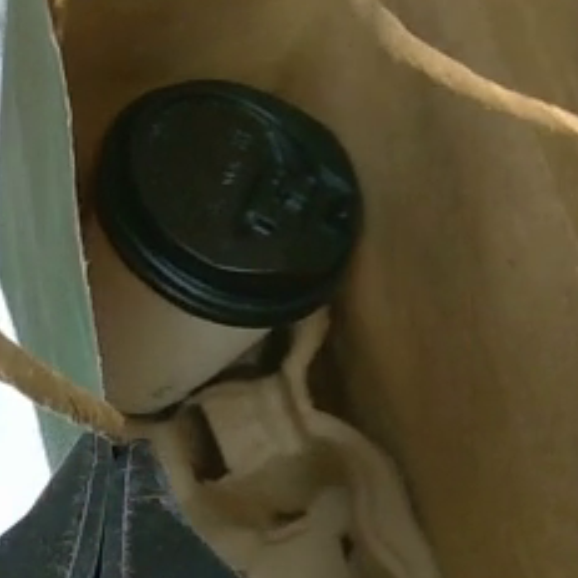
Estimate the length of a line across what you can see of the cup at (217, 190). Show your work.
Actual size ≈ 8.7 cm
Edge pixels: (201, 83), (242, 354)
Apparent size = √((242 - 201)² + (354 - 83)²) = 274 px
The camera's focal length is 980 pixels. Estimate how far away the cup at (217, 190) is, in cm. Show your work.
Distance from the camera = focal length × actual size / apparent size = 980 × 8.7 / 274 = 31.1 cm
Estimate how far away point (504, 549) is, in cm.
26.6
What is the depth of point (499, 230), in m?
0.239
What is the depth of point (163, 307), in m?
0.300
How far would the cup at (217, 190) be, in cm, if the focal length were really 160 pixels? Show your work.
Distance from the camera = focal length × actual size / apparent size = 160 × 8.7 / 274 = 5.1 cm
